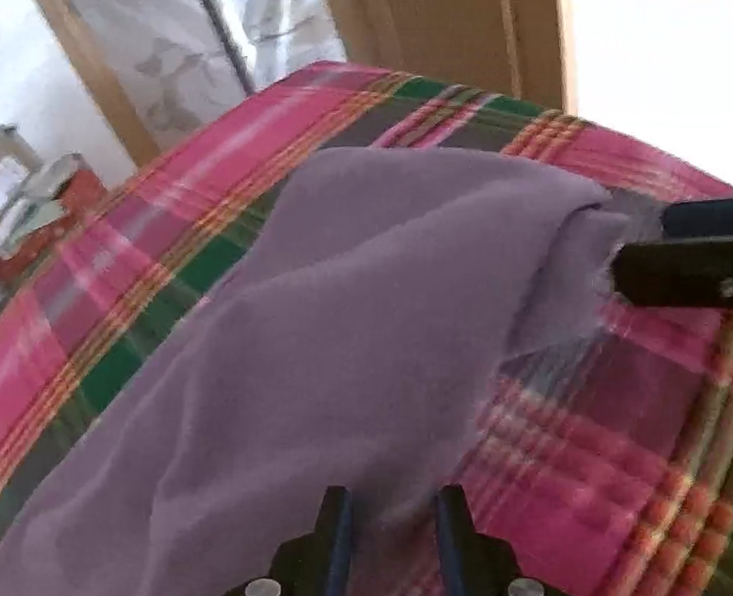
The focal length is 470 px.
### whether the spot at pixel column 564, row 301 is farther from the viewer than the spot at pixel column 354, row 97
No

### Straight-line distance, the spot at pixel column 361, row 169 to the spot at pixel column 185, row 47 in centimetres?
146.1 cm

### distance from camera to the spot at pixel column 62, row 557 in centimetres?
14.3 cm

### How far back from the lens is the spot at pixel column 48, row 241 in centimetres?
82.1 cm

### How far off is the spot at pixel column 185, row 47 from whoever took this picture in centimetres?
129.6 cm

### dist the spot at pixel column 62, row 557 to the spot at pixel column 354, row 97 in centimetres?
33.6 cm

